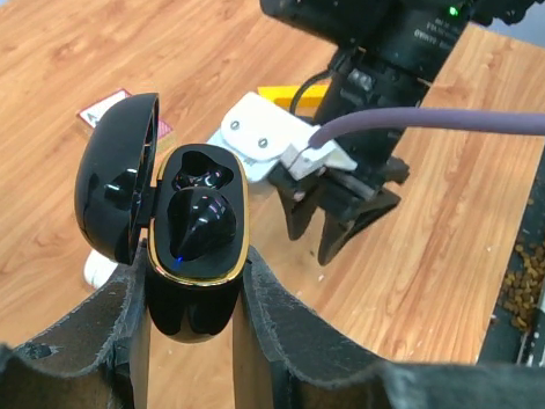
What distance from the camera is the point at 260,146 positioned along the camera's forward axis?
26.2 centimetres

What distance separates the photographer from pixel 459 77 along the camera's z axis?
2.157 feet

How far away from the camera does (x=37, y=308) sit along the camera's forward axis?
1.311 feet

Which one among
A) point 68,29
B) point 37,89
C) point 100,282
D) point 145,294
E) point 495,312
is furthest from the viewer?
point 68,29

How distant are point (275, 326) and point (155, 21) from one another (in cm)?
65.9

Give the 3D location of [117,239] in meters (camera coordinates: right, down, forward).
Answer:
(-0.031, 0.007, 0.096)

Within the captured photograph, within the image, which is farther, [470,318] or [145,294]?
[470,318]

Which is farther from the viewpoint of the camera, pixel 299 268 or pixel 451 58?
pixel 451 58

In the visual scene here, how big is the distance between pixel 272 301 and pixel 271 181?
0.163 m

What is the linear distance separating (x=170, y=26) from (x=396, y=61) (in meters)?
0.451

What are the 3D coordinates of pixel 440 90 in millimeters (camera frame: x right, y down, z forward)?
(200, -138, 636)

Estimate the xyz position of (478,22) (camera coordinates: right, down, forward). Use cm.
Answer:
(10.9, -9.8, 28.4)

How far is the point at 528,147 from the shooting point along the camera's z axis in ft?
1.942

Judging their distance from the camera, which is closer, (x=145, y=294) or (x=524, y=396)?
(x=524, y=396)

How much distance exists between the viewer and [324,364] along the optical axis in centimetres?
7.3

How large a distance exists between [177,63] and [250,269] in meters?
0.543

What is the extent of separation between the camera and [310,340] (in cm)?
8.5

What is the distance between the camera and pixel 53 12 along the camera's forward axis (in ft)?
2.158

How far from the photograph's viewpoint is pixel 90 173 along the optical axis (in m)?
0.098

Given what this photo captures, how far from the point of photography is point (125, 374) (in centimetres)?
7.0

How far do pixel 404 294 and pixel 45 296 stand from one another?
310 millimetres

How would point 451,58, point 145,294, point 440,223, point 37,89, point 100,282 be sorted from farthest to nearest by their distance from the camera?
point 451,58 → point 37,89 → point 440,223 → point 100,282 → point 145,294

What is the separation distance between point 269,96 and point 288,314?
0.497m
